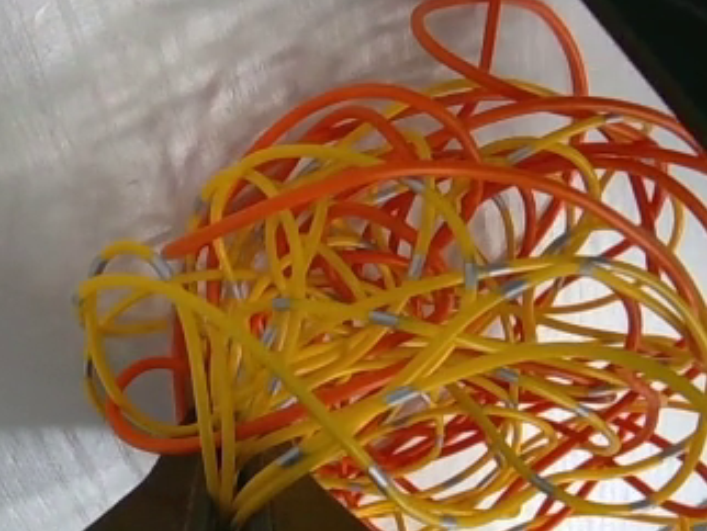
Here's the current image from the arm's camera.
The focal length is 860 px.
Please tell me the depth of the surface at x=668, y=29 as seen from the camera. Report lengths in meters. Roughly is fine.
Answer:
0.10m
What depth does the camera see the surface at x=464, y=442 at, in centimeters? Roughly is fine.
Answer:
17cm
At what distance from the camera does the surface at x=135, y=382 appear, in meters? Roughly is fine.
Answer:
0.13m
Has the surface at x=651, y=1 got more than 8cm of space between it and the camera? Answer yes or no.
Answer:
yes
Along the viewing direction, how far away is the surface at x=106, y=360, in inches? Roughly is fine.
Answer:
5in
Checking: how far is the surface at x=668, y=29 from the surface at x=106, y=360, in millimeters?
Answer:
88mm
